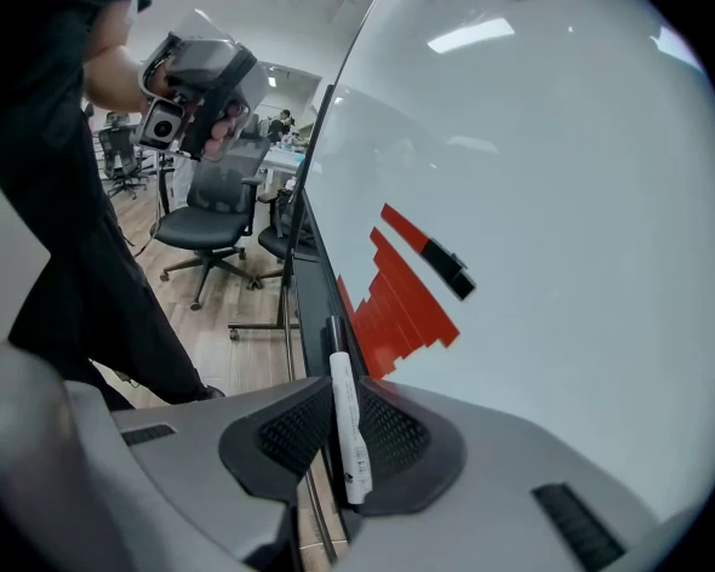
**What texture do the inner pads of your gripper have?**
The black pads have a fine, grid-like texture of small raised or recessed shapes.

**Could you estimate how far the red stepped marking @ (399, 301) is from the camera? In millimeters, please.**
About 115 mm

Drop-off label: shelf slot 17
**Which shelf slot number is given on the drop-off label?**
The label gives shelf slot 17.

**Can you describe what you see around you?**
A gripper is holding a white marker with a dark cap beside a large, glossy white board that has red pieces and a black piece on it. To the left, a person in dark clothes holds a device with a camera on it. Behind them is an office-like room with wheeled chairs and a wood-look floor.

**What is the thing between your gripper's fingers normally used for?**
It is a marker, normally used for writing or drawing.

**Which is the closer of the two, the spot at pixel (425, 186) or the spot at pixel (467, 241)?**
The spot at pixel (467, 241)

**Give the depth of the point @ (314, 303) relative to the camera. In millimeters, please.**
About 190 mm

